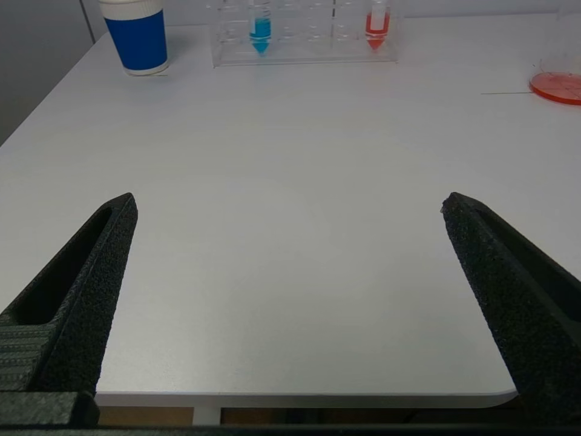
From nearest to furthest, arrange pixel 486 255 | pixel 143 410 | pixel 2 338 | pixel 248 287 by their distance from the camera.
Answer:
pixel 2 338 → pixel 486 255 → pixel 143 410 → pixel 248 287

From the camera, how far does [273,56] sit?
51.2cm

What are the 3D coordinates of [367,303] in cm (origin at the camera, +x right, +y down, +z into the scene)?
(4.7, 5.2, 24.3)

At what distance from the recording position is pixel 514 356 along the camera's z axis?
90mm

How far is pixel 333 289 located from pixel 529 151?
24.1 cm

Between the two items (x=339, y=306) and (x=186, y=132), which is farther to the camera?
(x=186, y=132)

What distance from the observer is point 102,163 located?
34.7 centimetres

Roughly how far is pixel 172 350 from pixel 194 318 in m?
0.02

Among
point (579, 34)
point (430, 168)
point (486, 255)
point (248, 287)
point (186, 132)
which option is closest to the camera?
point (486, 255)

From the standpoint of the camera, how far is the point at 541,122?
1.312 ft

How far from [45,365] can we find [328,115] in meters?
0.38

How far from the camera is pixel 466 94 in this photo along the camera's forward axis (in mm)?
443

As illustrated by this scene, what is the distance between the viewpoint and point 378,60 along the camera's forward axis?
50.9 centimetres

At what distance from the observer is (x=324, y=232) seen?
0.29 metres

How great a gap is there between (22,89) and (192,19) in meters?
0.38

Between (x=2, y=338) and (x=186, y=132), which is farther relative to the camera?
(x=186, y=132)

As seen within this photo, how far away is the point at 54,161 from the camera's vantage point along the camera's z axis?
0.35m

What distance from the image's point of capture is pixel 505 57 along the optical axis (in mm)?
520

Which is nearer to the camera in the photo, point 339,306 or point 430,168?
point 339,306

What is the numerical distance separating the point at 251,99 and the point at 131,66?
0.17 metres

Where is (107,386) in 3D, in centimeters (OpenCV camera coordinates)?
(-9.8, 9.0, 20.2)

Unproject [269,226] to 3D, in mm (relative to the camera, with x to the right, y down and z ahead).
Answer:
(-16, 6, 289)

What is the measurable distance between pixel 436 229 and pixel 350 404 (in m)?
0.14
